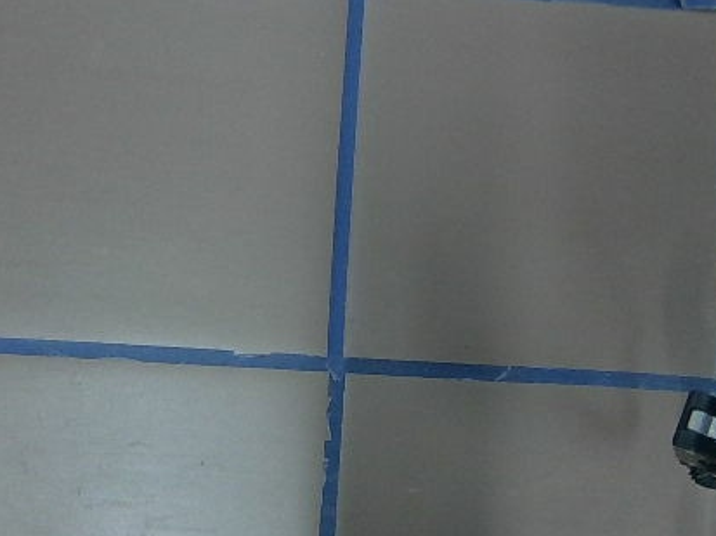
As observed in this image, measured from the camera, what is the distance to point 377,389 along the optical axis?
19.43 inches

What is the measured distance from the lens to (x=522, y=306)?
50.3 cm

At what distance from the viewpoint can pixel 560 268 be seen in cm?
50.6

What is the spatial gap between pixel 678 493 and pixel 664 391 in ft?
0.21

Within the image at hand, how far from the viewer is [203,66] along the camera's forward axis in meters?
0.50

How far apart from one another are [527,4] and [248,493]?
35.0 cm

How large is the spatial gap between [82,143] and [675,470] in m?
0.42

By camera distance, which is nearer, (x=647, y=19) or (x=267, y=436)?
(x=267, y=436)

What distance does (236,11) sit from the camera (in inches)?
19.85

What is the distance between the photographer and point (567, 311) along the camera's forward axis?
50.4 centimetres

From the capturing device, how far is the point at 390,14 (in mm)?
510

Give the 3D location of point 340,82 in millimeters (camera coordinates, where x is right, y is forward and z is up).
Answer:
(-11, 505, 115)

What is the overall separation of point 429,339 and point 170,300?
161 mm

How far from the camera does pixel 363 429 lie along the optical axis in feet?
1.61

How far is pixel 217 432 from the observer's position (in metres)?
0.49

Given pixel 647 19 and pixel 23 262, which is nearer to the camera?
pixel 23 262

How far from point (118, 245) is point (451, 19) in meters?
0.25

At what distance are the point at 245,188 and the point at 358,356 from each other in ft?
0.41

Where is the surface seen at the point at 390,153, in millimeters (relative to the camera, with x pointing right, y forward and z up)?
(20, 504, 71)

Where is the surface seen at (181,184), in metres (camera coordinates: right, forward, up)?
(-0.109, 0.495, 0.051)

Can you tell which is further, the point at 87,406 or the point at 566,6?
the point at 566,6
